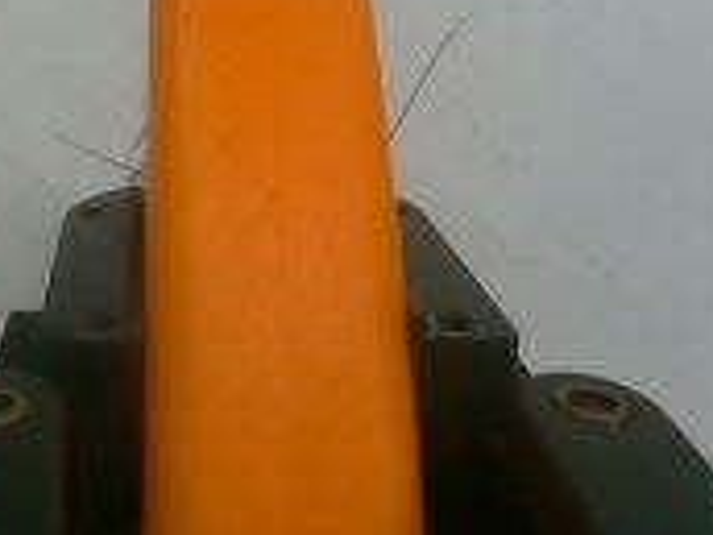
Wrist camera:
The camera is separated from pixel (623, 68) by 0.24m.
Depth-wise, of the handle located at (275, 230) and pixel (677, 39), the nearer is the handle located at (275, 230).
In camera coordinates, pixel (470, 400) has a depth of 0.08m.
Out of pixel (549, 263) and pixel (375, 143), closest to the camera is pixel (375, 143).
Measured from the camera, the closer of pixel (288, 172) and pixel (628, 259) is pixel (288, 172).
